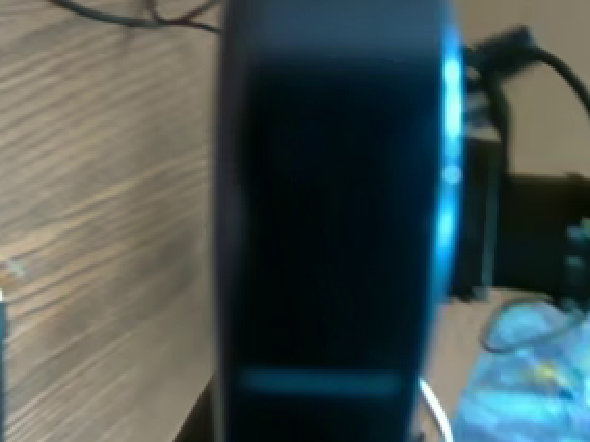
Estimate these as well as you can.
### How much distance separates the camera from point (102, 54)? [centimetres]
It's about 44.9 cm away.

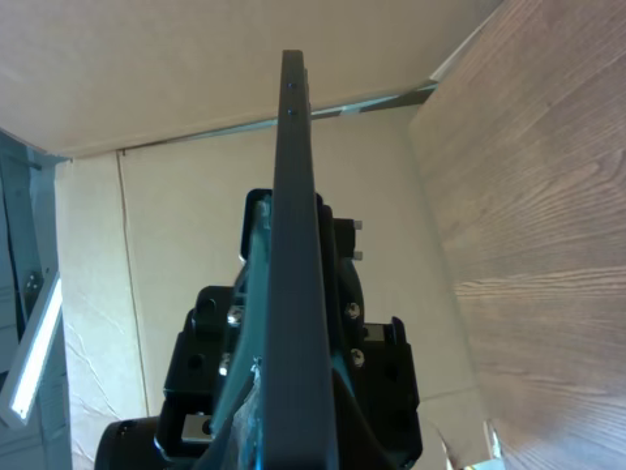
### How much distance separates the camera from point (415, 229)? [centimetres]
It's about 93.9 cm away.

